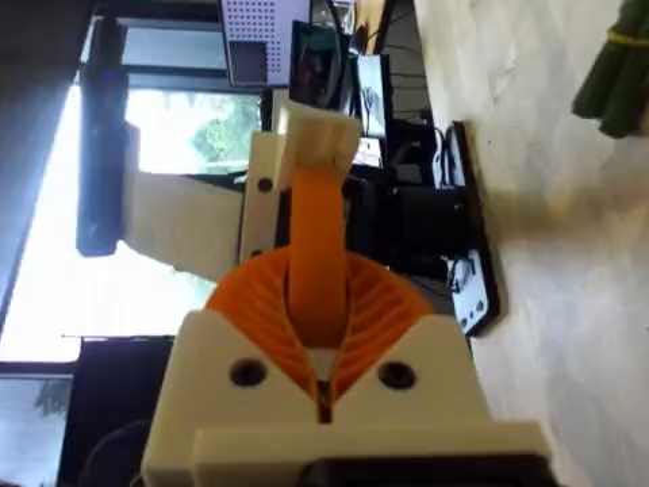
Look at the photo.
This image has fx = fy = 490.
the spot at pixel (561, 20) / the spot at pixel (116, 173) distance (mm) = 295
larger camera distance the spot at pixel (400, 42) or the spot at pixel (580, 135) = spot at pixel (400, 42)
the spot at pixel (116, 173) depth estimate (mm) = 312
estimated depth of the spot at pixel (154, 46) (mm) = 2911
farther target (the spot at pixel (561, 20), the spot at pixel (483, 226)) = spot at pixel (483, 226)
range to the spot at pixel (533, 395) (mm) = 332
